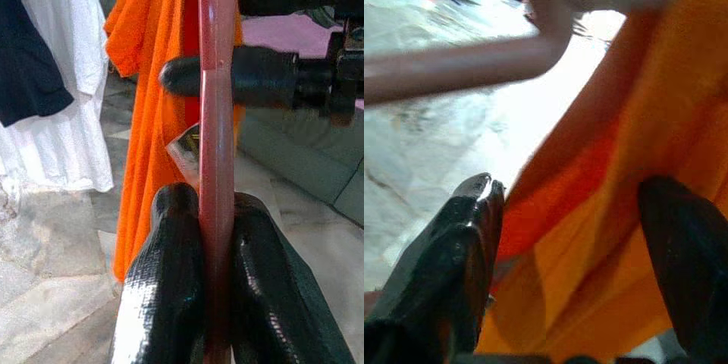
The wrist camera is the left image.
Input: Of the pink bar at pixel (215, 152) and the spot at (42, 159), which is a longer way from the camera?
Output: spot at (42, 159)
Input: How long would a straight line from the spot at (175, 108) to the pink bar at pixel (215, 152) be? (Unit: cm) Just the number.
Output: 9.5
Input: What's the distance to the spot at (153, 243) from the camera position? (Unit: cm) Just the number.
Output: 6.5
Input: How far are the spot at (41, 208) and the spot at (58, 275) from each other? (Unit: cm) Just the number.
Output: 24.8
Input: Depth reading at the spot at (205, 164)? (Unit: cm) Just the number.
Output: 7.3
